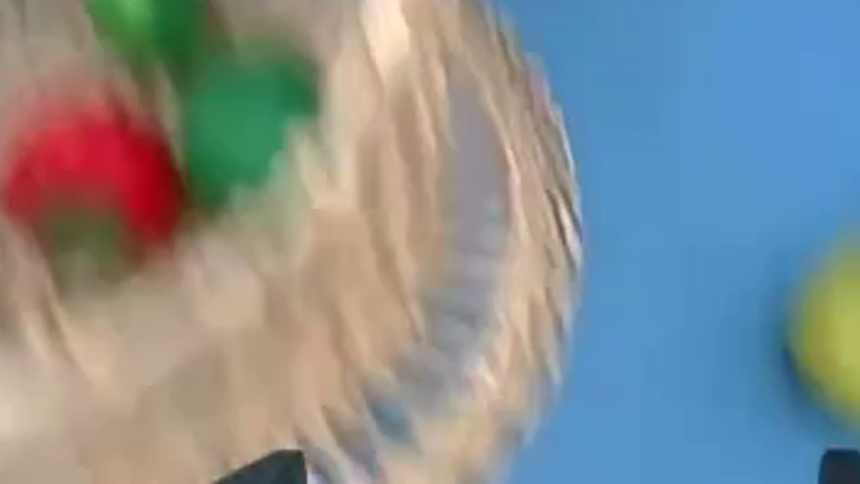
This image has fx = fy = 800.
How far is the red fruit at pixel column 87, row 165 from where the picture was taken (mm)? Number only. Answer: 307
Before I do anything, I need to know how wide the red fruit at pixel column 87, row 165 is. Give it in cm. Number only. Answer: 7.0
